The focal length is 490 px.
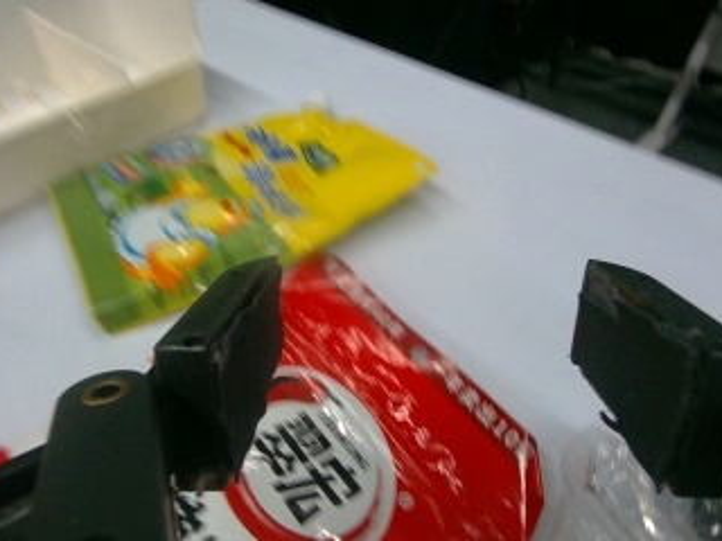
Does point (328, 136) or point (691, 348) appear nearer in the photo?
point (691, 348)

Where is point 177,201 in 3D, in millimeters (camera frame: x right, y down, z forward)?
(-102, -38, 278)

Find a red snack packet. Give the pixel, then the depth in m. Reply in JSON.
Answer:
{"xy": [377, 451], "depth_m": 0.197}

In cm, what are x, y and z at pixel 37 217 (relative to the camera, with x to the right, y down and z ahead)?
(-19.5, -3.2, 30.1)

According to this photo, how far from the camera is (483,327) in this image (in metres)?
0.246

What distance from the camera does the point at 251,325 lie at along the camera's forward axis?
82 mm

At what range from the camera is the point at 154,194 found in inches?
11.10

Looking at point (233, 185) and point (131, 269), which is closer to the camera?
point (131, 269)

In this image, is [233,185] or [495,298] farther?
[233,185]

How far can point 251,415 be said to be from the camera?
3.20 inches

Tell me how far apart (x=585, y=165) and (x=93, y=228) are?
317mm

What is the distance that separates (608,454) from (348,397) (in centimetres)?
11.1

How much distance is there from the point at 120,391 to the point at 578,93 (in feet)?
6.422

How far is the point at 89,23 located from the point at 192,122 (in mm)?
127

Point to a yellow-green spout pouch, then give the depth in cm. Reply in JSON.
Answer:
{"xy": [244, 190], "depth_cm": 29.1}

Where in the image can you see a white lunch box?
[41, 102]

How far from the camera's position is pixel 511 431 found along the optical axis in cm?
19.2

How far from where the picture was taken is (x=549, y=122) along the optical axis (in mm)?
382

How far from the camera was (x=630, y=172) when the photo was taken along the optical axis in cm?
33.9

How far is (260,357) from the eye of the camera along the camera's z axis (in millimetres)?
86
